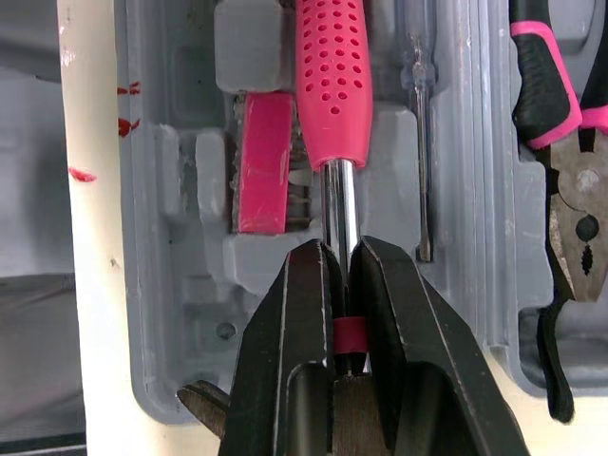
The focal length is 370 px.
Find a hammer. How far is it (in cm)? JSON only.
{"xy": [334, 115], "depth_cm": 10.0}
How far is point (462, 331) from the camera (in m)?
0.06
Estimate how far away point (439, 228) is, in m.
0.13
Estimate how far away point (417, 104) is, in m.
0.13
